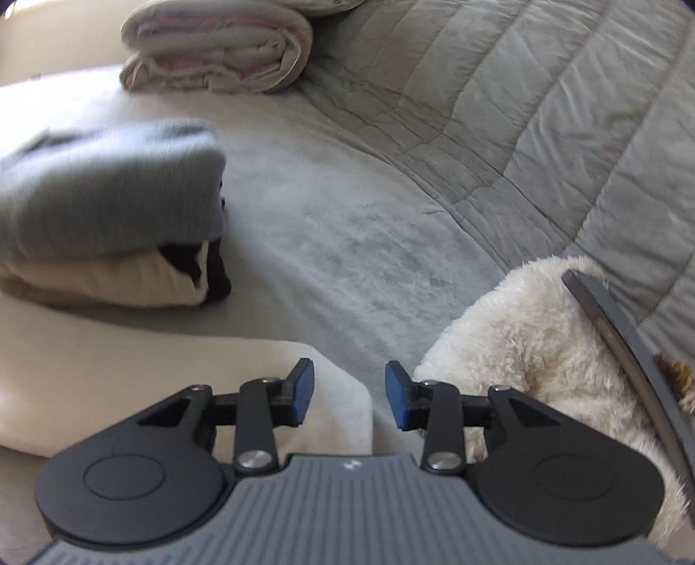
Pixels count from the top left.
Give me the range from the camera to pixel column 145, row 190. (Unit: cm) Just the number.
13.8
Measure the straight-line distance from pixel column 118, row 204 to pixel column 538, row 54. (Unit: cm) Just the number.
54.0
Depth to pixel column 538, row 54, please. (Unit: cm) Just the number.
32.3
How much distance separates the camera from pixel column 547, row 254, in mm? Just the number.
326
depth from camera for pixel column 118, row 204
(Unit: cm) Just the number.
13.5
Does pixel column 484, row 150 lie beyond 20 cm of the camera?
yep
